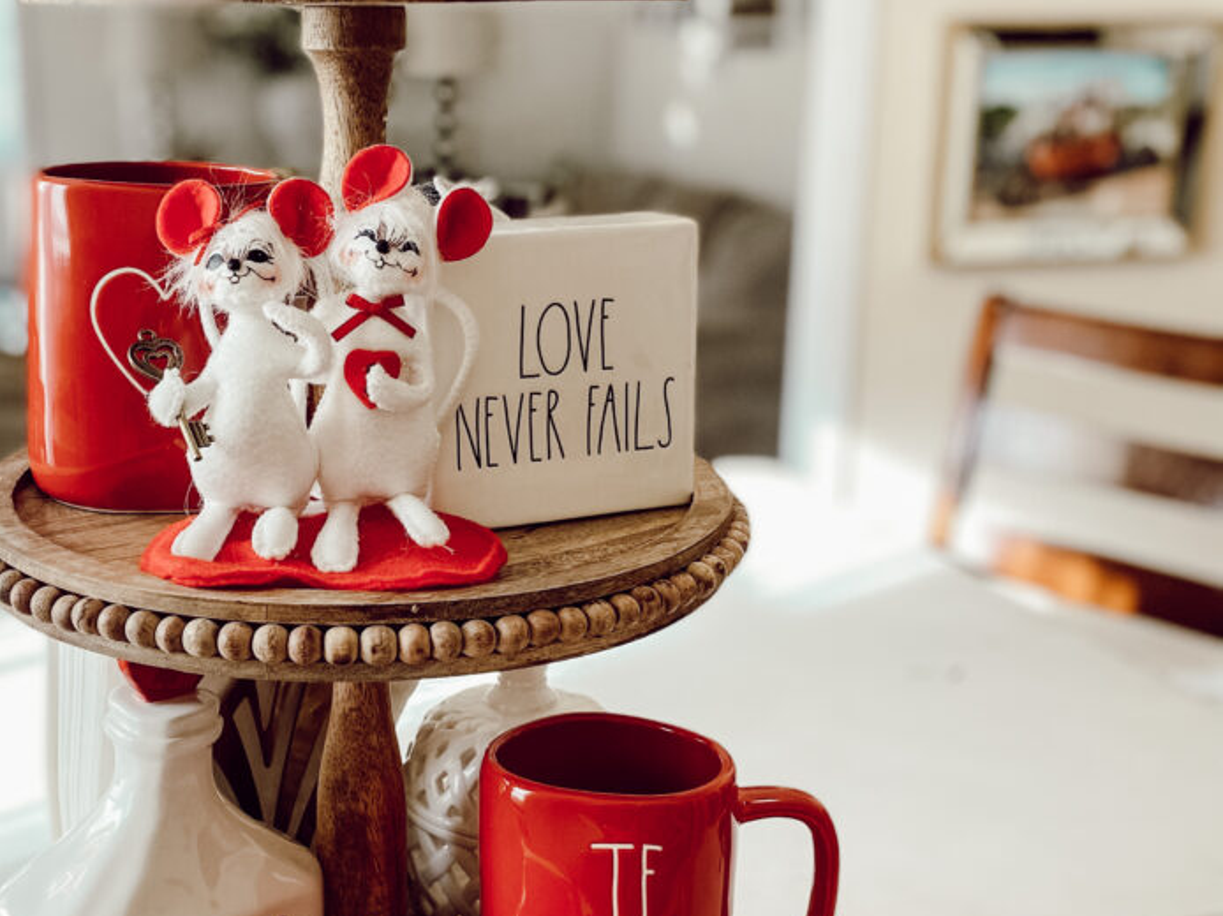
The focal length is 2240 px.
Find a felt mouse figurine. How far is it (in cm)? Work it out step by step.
Position in the image: (386, 351)
Endpoints: (351, 569), (404, 154)
Size in pixels = sqrt((404 - 351)^2 + (569 - 154)^2) = 418 px
True size ≈ 11.8 cm
Distance = focal length * true size / size in pixels = 2240 * 11.8 / 418 = 63.2 cm
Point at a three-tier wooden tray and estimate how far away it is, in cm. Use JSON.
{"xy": [328, 635], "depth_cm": 59.9}
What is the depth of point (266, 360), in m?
0.621
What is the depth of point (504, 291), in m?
0.668
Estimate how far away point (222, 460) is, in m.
0.630
